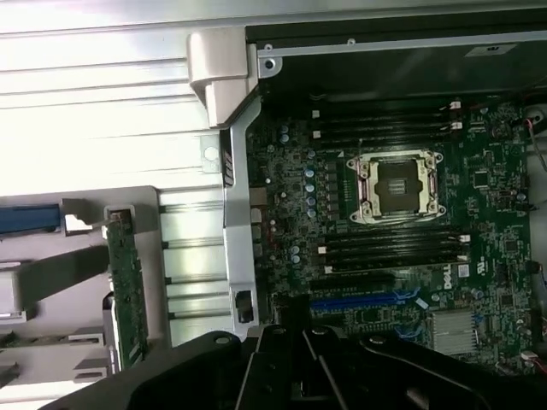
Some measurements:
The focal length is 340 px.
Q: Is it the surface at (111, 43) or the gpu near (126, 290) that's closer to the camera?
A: the gpu near (126, 290)
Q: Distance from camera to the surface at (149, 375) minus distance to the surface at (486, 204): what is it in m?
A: around -0.274m
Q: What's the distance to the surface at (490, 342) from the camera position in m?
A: around 0.361m
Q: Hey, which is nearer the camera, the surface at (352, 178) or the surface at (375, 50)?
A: the surface at (375, 50)
